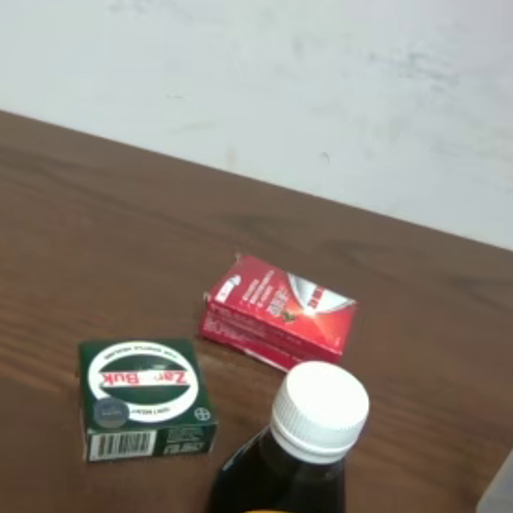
Query: If the green Zam-Buk box located at column 145, row 402 rested centered on top of the white cap located at column 323, row 402, would it hide the white cap located at column 323, row 402 from a camera looking straight down?
Result: yes
Query: Does the white cap located at column 323, row 402 need a bigger clear spot on the shelf than the green Zam-Buk box located at column 145, row 402 before the robot sets it down?
Result: no
